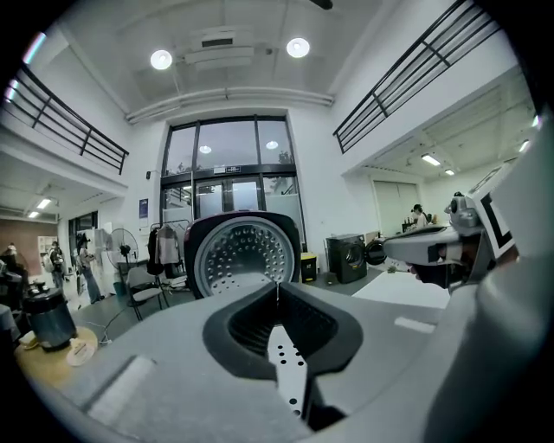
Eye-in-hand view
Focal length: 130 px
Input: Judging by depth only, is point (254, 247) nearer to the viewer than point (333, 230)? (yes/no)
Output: Yes
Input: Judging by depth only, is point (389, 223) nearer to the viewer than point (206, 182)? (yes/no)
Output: No
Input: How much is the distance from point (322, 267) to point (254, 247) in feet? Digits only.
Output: 10.0
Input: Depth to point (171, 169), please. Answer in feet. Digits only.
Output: 8.9
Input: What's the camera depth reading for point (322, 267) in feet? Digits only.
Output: 9.5
